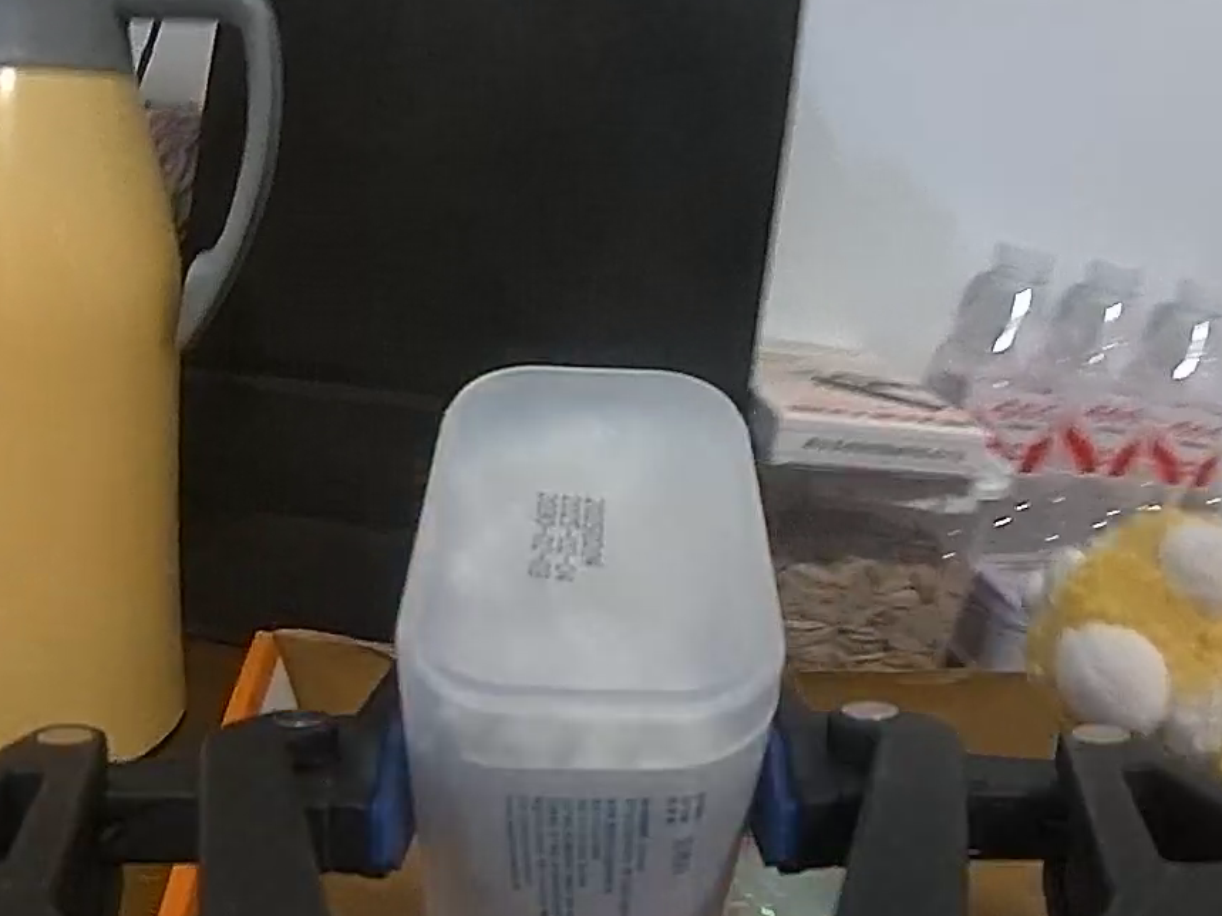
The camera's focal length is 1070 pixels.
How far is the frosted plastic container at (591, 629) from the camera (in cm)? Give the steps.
Actual span ≈ 3.9 cm
Edge pixels: (399, 663), (781, 663)
Apparent span = 781 − 399 = 382 px
Depth = focal length × actual span ÷ apparent span = 1070 × 3.9 ÷ 382 = 10.9 cm
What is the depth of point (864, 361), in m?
0.555
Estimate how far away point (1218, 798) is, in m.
0.081
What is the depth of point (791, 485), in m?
0.460
